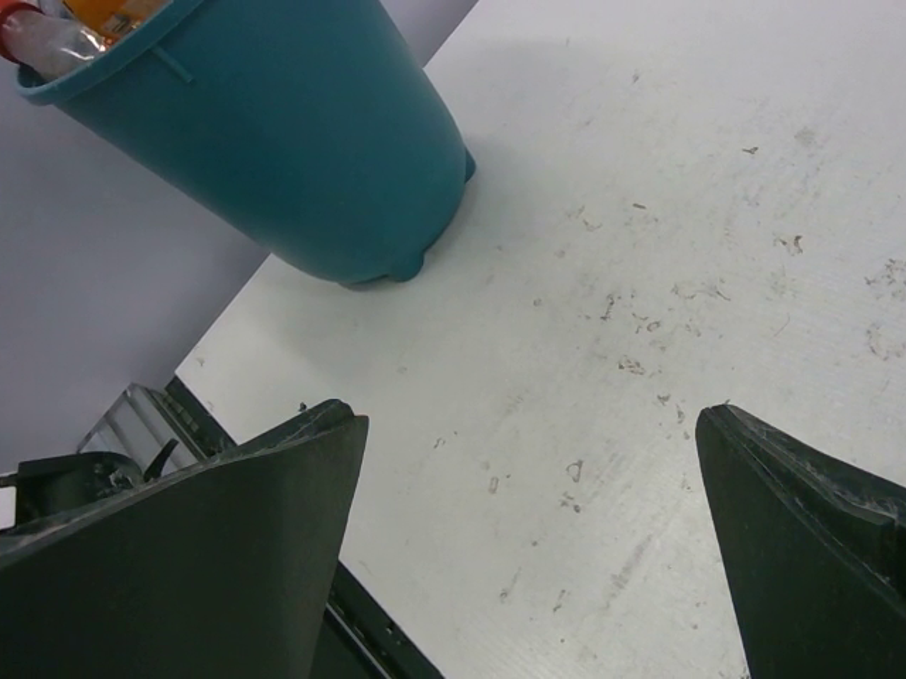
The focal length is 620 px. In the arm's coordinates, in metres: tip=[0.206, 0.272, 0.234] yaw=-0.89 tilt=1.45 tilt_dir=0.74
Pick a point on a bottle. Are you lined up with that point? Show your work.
Bottle: pixel (38, 41)
Where the gripper would land, going straight down: (725, 584)
Error right in the image ~ -0.324 m
Error up in the image ~ 0.306 m
Image right, in the arm's axes = (cos(yaw), sin(yaw)) = (cos(-0.89), sin(-0.89)) = (0.629, -0.777)
Image up, in the arm's axes = (-sin(yaw), cos(yaw)) = (0.777, 0.629)
Move = error right * image right + error up * image up = -0.324 * (0.629, -0.777) + 0.306 * (0.777, 0.629) = (0.034, 0.444) m
Goal = tip + move = (0.206, 0.272) + (0.034, 0.444) = (0.240, 0.716) m
Length of the move = sqrt(0.034**2 + 0.444**2) = 0.445 m
Lined up (within 0.02 m)? 0.445 >= 0.02, so no
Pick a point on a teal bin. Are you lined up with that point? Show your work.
Teal bin: pixel (268, 98)
Where the gripper would land, going straight down: (725, 584)
Error right in the image ~ -0.192 m
Error up in the image ~ 0.264 m
Image right, in the arm's axes = (cos(yaw), sin(yaw)) = (cos(-0.89), sin(-0.89)) = (0.629, -0.777)
Image up, in the arm's axes = (-sin(yaw), cos(yaw)) = (0.777, 0.629)
Move = error right * image right + error up * image up = -0.192 * (0.629, -0.777) + 0.264 * (0.777, 0.629) = (0.084, 0.315) m
Goal = tip + move = (0.206, 0.272) + (0.084, 0.315) = (0.290, 0.587) m
Length of the move = sqrt(0.084**2 + 0.315**2) = 0.326 m
Lined up (within 0.02 m)? 0.326 >= 0.02, so no
